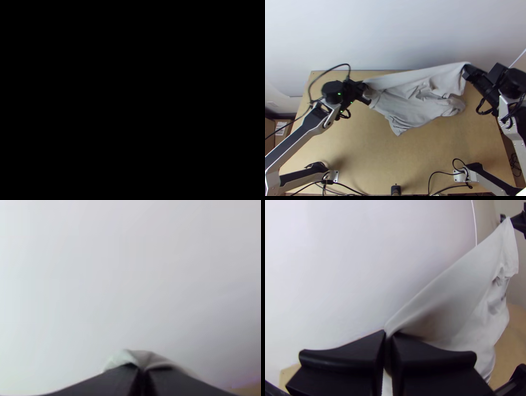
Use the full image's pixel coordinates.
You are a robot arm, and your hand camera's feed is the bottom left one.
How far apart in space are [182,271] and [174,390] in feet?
1.37

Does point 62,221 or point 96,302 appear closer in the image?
point 62,221

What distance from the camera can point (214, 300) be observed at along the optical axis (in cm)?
46.6

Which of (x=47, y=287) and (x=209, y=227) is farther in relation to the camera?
(x=47, y=287)

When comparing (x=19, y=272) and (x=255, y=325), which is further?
(x=19, y=272)

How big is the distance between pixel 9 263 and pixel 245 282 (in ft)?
1.79

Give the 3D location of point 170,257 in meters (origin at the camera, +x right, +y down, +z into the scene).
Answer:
(0.078, -0.079, 0.451)

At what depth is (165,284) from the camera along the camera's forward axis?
47.6 cm

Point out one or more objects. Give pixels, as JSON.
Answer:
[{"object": "t-shirt", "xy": [142, 358]}]

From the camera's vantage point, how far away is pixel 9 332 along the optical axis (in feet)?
2.07

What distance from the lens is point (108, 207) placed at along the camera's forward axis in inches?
17.07

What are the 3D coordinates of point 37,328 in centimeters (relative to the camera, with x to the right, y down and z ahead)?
(-25.4, 8.2, 59.7)

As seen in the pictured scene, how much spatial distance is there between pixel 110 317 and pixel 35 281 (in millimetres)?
202

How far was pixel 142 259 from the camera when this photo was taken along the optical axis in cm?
46.5

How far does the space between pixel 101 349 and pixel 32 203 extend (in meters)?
0.39

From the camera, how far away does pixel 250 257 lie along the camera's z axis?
1.356 ft

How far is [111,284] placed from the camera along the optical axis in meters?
0.50

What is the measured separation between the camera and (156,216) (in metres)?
0.42
